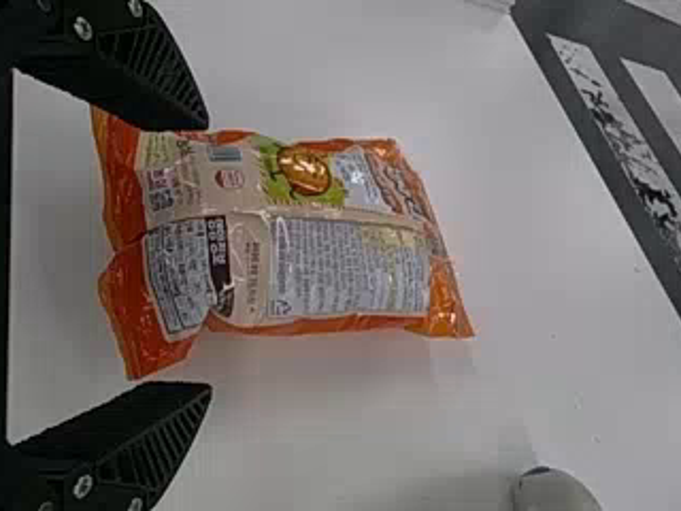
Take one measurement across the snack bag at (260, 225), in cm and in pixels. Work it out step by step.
True size ≈ 21.1 cm
Endpoints: (112, 245), (431, 204)
Size in the image = sqrt((431 - 112)^2 + (245 - 204)^2) = 322 px
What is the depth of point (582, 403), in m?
0.39
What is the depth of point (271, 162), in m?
0.26
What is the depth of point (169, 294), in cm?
21.9
